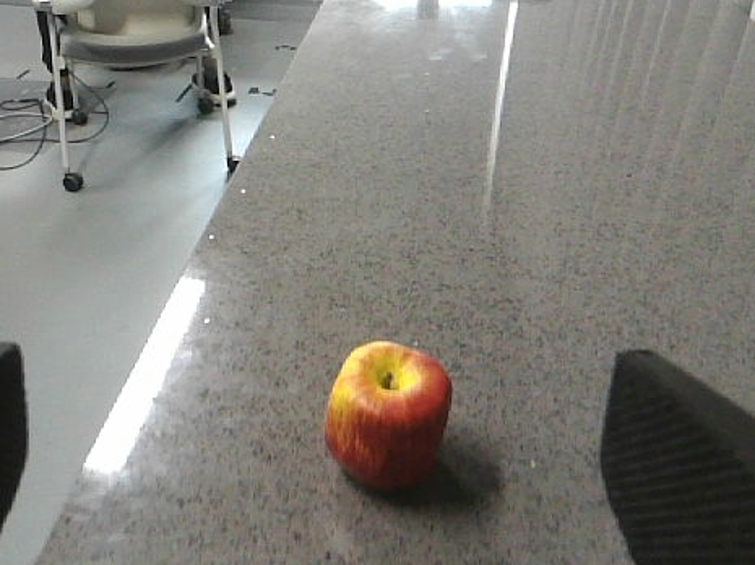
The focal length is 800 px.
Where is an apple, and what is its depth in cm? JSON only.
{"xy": [392, 392], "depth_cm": 41.9}
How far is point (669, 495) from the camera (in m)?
0.100
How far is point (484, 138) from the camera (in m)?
0.851
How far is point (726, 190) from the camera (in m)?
0.751
